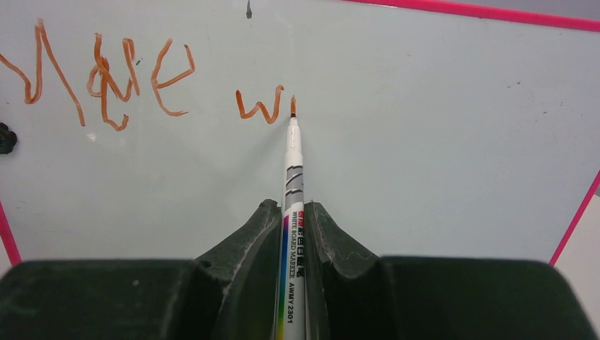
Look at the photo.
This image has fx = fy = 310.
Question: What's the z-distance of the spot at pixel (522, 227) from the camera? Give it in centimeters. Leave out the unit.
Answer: 24.6

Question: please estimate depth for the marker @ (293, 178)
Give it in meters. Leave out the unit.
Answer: 0.141

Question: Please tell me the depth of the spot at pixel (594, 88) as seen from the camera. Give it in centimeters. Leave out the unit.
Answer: 20.5

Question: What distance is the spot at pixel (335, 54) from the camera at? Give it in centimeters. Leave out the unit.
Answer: 16.8

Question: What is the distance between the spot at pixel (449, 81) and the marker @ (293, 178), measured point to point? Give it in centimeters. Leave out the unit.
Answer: 11.8

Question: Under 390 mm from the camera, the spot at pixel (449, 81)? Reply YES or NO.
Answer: YES

